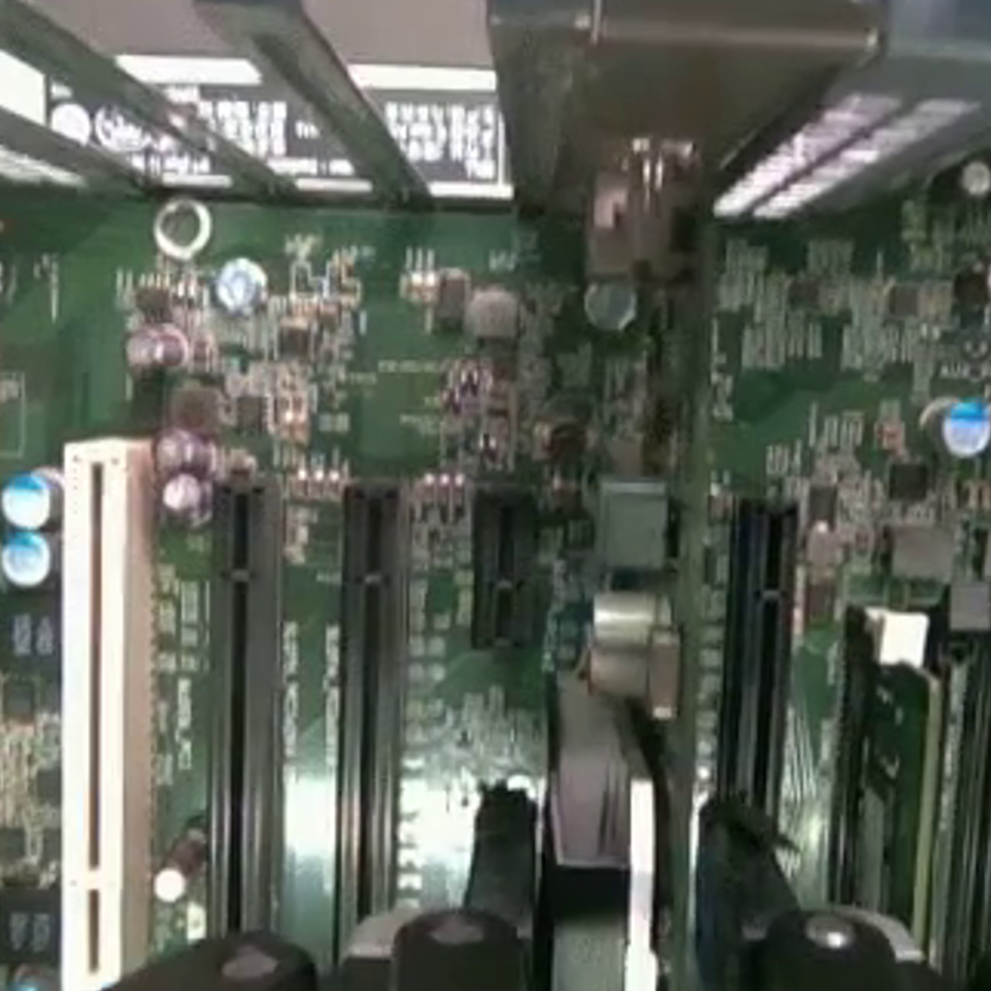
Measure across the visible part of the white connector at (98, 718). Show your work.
Physical size ≈ 1.4 cm
Edges: (64, 718), (153, 718)
Size in pixels = 153 - 64 = 89 px
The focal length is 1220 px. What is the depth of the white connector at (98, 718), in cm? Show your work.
Depth = focal length × physical size / size in pixels = 1220 × 1.4 / 89 = 19.2 cm
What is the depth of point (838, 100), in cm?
10.1
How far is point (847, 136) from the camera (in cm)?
11.8
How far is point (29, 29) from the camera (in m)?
0.095
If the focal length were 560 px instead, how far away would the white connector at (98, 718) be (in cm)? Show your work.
Depth = focal length × physical size / size in pixels = 560 × 1.4 / 89 = 8.8 cm
